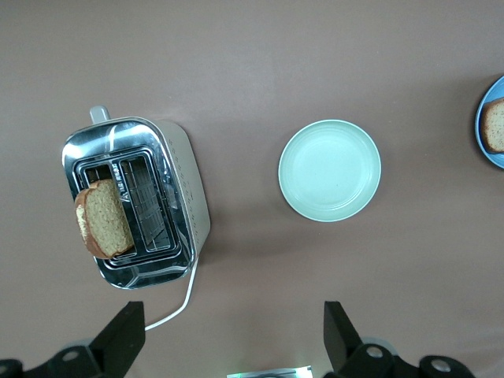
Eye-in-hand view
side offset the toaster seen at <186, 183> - 4 in left
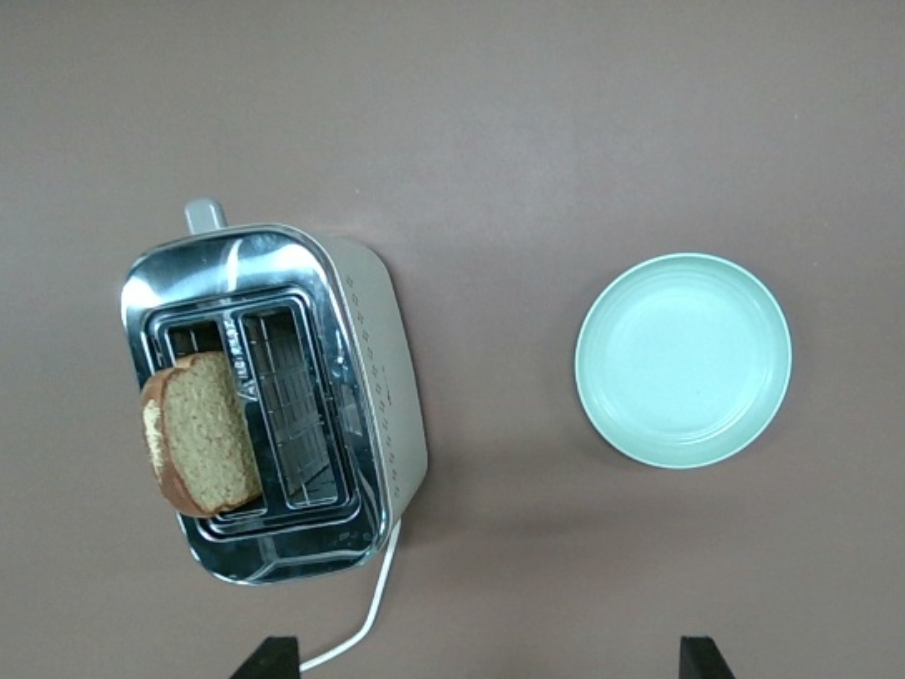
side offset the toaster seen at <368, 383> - 4 in left
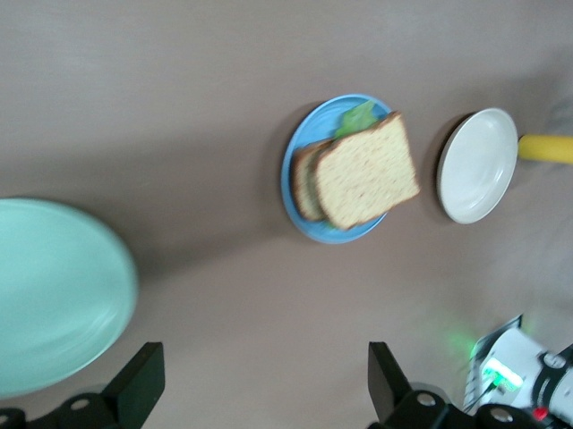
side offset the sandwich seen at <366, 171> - 4 in right
